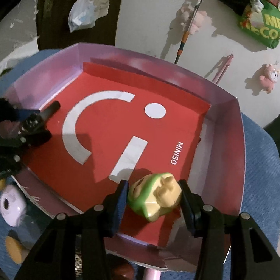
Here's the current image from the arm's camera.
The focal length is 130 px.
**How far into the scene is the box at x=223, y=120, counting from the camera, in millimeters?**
170 millimeters, roughly.

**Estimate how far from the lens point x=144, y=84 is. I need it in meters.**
The depth is 0.211 meters.

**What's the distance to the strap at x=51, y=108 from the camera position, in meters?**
The depth is 0.167 meters.

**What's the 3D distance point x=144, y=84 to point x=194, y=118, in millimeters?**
Straight line: 101 millimeters.

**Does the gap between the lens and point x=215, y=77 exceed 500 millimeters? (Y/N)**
Y

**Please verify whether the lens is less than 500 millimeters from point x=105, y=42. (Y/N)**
N

